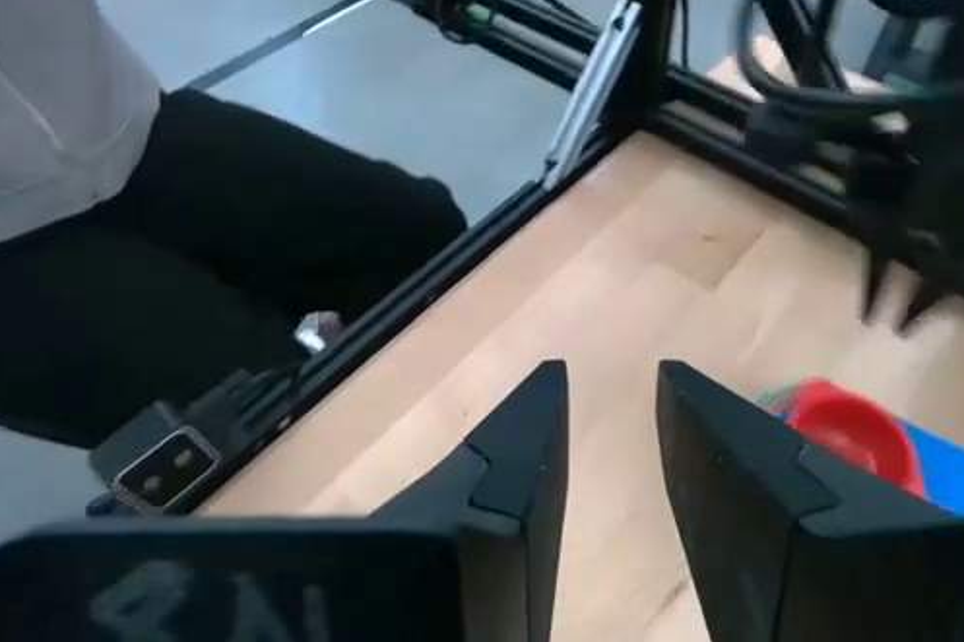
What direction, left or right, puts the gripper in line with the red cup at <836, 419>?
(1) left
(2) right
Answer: 2
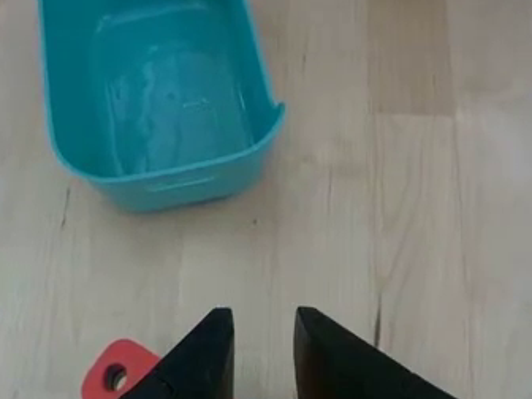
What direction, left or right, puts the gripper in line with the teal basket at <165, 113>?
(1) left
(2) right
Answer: 1
